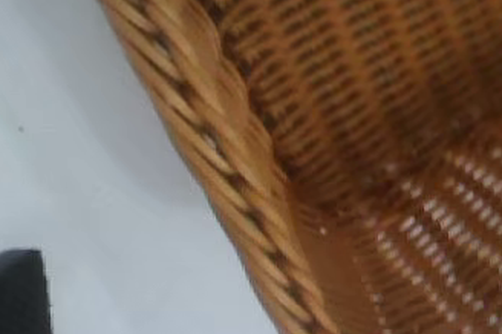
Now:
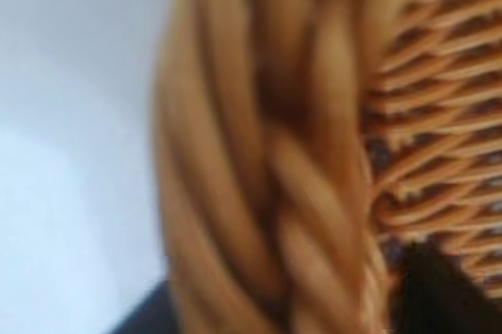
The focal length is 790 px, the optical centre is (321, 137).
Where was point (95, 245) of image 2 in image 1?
[78, 113]
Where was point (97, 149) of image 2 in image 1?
[63, 57]
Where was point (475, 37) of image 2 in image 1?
out of view
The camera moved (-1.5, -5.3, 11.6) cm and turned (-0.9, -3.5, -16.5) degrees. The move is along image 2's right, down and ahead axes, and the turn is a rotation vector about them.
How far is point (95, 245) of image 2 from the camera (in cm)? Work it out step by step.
In image 1: (78, 113)
Lens distortion: small
Corrected for the turn = (78, 113) rotated by (0.9, 3.5, 16.5) degrees = (147, 41)
Parallax in y = 41 - 245 = -204 px
Pixels from centre = 41 - 137 = -96 px
Depth = (focal length * move down - pixels from centre * move ahead) / parallax = (790 * (-5.3) - (-96) * 11.6) / (-204) = (-4187 - (-1113.6)) / (-204) = -3073.4 / (-204) = 15.1 cm
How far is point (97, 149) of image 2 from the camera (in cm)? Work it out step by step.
In image 1: (63, 57)
Lens distortion: small
Corrected for the turn = (63, 57) rotated by (0.9, 3.5, 16.5) degrees = (149, -16)
Parallax in y = -16 - 149 = -165 px
Pixels from centre = -16 - 137 = -153 px
Depth = (focal length * move down - pixels from centre * move ahead) / parallax = (790 * (-5.3) - (-153) * 11.6) / (-165) = (-4187 - (-1774.8)) / (-165) = -2412.2 / (-165) = 14.6 cm
